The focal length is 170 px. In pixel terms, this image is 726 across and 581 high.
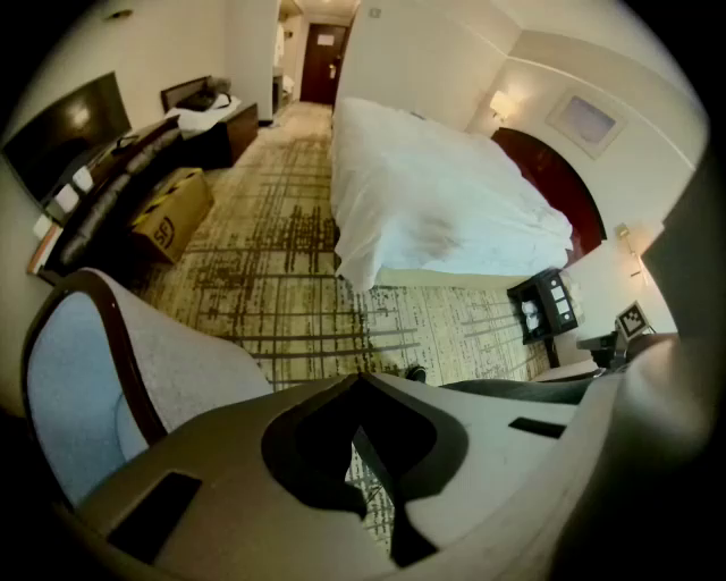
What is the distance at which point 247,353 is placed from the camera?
2.345 feet

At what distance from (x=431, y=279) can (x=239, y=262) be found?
119.5 cm

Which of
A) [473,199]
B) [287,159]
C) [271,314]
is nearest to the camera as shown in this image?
[473,199]

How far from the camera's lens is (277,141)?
5.386ft

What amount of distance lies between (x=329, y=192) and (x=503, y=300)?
1806 mm

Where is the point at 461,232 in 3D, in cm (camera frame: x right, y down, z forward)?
(35.6, -19.0, 53.8)

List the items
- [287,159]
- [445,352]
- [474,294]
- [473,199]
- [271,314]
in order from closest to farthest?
[473,199] → [271,314] → [445,352] → [474,294] → [287,159]

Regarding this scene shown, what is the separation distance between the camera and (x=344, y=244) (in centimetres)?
69.5

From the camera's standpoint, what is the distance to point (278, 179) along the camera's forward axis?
129.1 cm

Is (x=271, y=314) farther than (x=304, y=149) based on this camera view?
No

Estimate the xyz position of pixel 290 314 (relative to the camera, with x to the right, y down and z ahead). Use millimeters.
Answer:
(-358, 150, 860)

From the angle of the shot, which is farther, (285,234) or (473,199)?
(285,234)

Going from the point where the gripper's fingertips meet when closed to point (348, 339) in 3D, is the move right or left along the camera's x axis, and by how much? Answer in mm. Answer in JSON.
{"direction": "left", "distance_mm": 64}

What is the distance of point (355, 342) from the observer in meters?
0.882

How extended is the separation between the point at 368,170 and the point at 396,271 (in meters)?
0.541

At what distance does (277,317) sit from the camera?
836mm

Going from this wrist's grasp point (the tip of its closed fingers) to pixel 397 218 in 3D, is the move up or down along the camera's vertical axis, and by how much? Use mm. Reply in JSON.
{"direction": "up", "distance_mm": 268}

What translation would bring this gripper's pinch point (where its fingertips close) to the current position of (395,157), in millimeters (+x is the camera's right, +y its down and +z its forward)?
(118, -506, 404)

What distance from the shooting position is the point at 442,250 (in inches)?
23.39

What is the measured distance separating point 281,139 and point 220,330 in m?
2.338

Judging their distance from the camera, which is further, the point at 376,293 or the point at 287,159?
the point at 287,159

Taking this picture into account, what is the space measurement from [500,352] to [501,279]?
569 mm

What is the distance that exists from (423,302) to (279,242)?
101.3 centimetres

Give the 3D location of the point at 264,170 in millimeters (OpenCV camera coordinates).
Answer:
(-886, -1086, 1320)

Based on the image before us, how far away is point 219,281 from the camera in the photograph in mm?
827

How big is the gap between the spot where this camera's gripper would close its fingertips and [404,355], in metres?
0.900

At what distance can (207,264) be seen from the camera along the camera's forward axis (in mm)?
845
